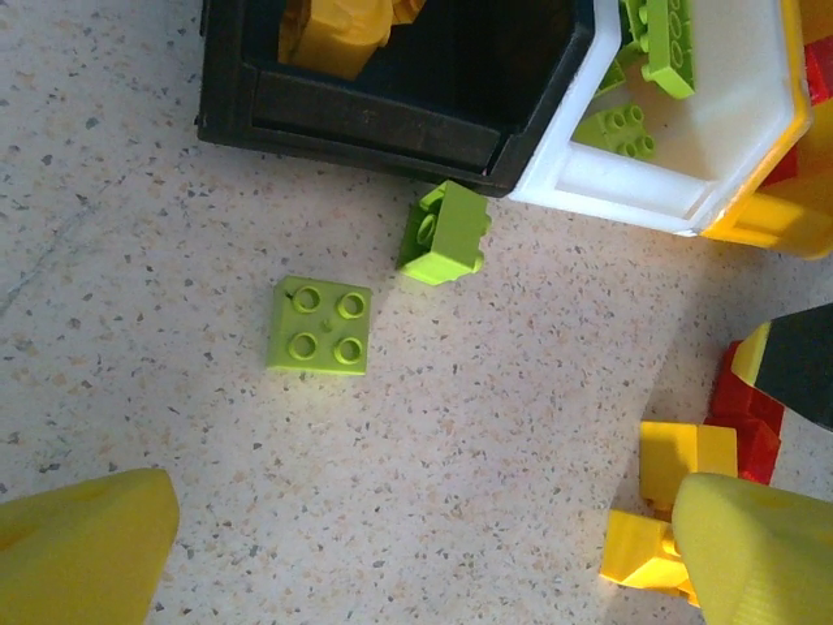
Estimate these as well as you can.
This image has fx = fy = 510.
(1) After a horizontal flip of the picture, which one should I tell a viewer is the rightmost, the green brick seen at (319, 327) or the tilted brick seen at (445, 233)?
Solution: The green brick
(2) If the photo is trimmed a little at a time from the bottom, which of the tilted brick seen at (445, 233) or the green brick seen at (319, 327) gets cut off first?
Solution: The green brick
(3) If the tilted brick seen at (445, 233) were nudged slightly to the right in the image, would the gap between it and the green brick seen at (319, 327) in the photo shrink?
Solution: No
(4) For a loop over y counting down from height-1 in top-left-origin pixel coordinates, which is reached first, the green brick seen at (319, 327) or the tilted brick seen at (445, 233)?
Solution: The green brick
